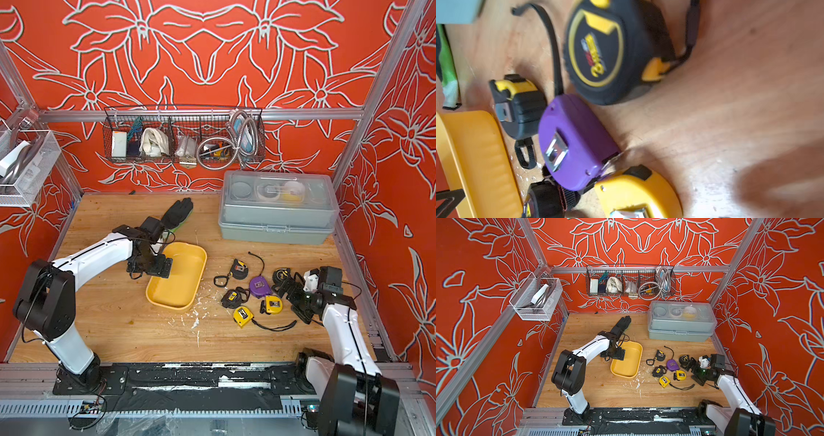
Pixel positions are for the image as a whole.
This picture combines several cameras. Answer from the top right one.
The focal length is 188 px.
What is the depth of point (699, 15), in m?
0.09
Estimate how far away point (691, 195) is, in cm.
12.4
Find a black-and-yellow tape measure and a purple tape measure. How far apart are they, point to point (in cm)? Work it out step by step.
Black-and-yellow tape measure: at (603, 45), depth ≈ 9.7 cm
Purple tape measure: at (574, 142), depth ≈ 14.3 cm
Gap across the image ≈ 5.8 cm
Depth gap = 14.3 - 9.7 = 4.6 cm
Distance = √(gap across the image² + depth gap²) = √(5.8² + 4.6²) = 7.4 cm
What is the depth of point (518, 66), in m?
0.23
